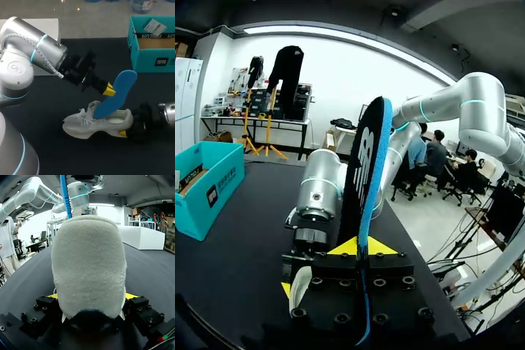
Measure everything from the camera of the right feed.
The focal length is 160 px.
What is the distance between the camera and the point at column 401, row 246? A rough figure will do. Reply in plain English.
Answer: In this image, the depth of the point at column 401, row 246 is roughly 18 inches.
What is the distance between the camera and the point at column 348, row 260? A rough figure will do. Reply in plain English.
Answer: In this image, the depth of the point at column 348, row 260 is roughly 3 inches.
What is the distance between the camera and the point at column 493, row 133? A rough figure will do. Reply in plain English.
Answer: In this image, the depth of the point at column 493, row 133 is roughly 8 inches.
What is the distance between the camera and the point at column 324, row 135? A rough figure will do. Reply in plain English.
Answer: In this image, the depth of the point at column 324, row 135 is roughly 120 inches.
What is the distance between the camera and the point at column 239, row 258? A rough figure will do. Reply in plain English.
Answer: In this image, the depth of the point at column 239, row 258 is roughly 11 inches.
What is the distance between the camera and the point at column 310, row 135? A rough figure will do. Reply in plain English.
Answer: In this image, the depth of the point at column 310, row 135 is roughly 117 inches.
